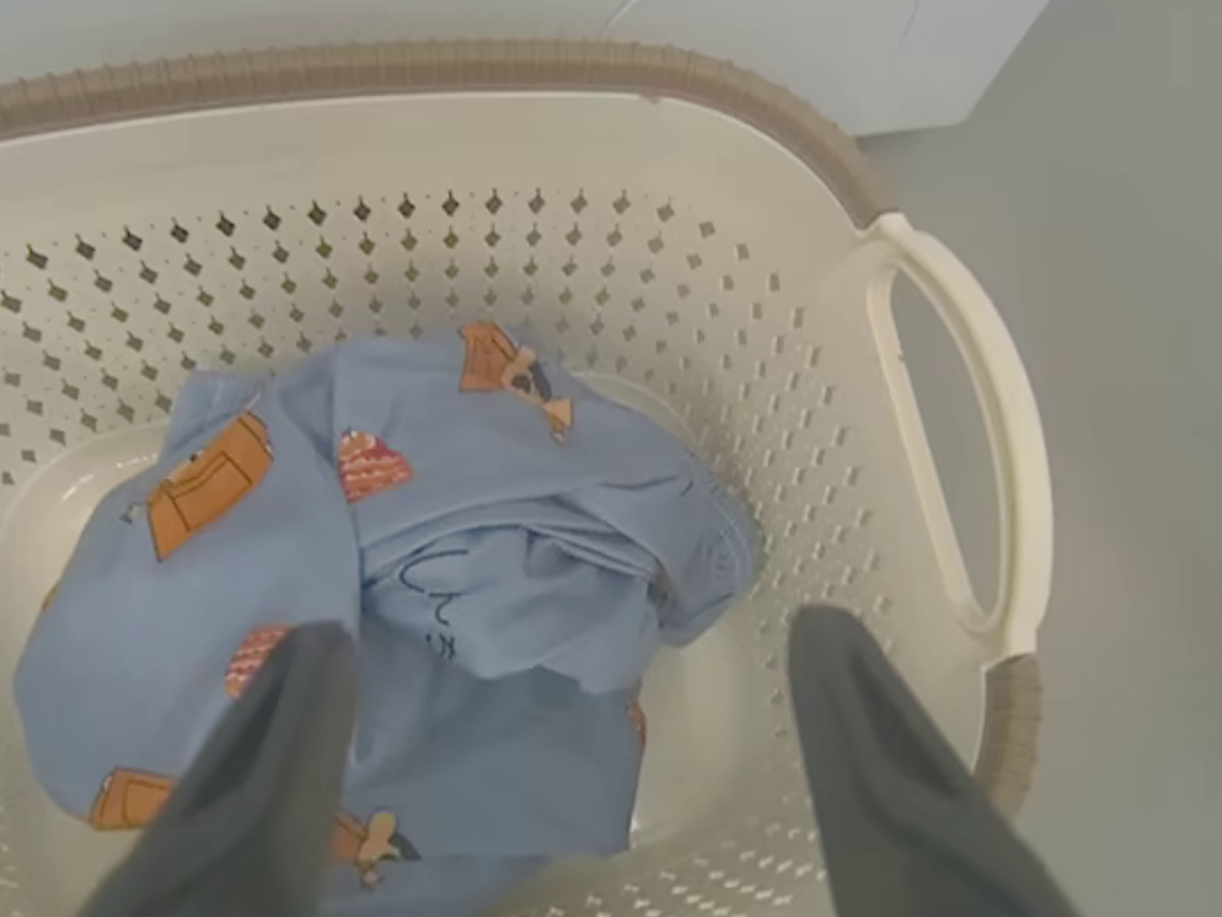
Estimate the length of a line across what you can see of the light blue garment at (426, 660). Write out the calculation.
True span ~ 15.0 cm
Edges: (115, 492), (636, 774)
Apparent span = sqrt((636 - 115)**2 + (774 - 492)**2) = 592 px
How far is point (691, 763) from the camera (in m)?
0.33
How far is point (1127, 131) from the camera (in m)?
0.46
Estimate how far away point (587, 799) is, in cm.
28.2
